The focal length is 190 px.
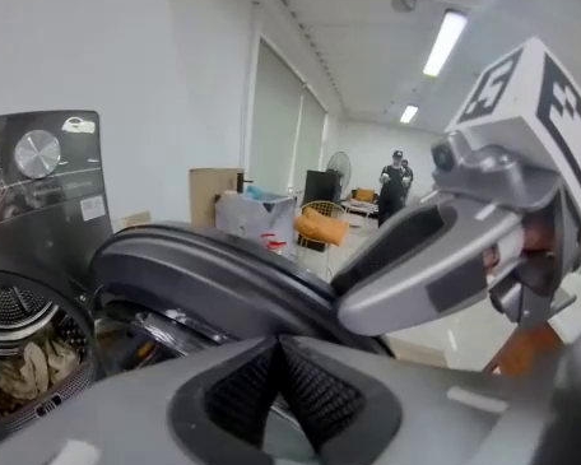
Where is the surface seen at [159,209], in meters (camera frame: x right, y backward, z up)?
(-0.790, -1.014, 0.151)

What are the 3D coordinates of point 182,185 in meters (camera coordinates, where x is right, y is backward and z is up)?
(-0.707, -1.144, 0.324)

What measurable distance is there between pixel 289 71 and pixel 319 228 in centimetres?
237.7

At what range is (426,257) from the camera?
0.080 metres

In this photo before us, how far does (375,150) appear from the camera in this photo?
4.773 meters

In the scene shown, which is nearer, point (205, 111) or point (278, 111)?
point (205, 111)

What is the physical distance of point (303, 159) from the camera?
11.955 ft

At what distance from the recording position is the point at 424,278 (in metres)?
0.072

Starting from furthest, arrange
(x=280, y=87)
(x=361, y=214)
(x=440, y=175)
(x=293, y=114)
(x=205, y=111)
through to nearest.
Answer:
1. (x=361, y=214)
2. (x=293, y=114)
3. (x=280, y=87)
4. (x=205, y=111)
5. (x=440, y=175)

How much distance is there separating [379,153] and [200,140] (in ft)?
15.910

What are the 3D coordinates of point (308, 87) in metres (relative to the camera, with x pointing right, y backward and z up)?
(0.365, -2.979, 2.563)

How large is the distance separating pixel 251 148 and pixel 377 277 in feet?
7.151

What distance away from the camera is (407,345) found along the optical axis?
1.068 metres

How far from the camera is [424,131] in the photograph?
4.162m

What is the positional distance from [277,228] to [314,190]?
1175mm

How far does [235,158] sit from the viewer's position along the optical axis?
5.205 ft

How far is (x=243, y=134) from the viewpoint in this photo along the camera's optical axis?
1597 millimetres

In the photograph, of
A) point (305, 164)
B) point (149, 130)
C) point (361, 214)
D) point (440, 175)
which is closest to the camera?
point (440, 175)

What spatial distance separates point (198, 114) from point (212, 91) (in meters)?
0.232

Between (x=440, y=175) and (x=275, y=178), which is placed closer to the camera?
(x=440, y=175)

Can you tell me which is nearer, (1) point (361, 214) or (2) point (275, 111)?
(2) point (275, 111)

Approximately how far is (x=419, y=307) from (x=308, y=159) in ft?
13.687

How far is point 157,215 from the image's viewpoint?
3.294 feet
